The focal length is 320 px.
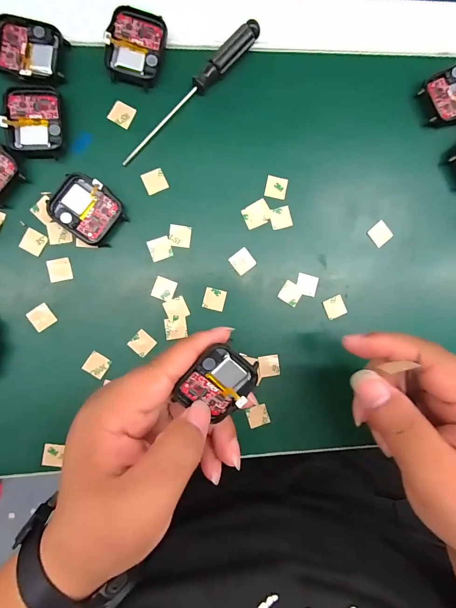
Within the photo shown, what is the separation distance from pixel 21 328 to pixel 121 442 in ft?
0.403

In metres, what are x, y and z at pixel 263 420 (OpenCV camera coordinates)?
(0.027, 0.087, 0.240)

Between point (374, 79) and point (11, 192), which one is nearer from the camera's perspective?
point (11, 192)

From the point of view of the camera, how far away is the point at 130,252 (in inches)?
9.03

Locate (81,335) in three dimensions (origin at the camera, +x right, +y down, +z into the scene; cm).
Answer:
(-10.4, 2.3, 22.8)

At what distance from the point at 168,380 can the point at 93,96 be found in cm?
20.2

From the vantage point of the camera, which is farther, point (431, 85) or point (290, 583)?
point (431, 85)

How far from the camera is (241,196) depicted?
0.235 m

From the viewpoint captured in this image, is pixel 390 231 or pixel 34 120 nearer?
pixel 34 120

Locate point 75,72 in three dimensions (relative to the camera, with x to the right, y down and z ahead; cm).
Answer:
(-10.4, -15.8, 22.0)

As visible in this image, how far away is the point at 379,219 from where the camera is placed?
24.4 cm

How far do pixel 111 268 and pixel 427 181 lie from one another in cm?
24.9

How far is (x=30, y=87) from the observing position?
0.212m

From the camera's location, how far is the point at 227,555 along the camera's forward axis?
24.3 centimetres

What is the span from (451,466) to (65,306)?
0.247m

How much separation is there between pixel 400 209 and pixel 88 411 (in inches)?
10.00

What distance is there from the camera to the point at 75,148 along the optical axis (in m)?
0.220

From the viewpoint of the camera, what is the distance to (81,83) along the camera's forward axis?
0.221m

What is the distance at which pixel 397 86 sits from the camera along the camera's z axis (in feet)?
0.783

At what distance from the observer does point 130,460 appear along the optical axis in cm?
16.1

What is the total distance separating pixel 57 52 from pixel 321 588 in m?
0.390
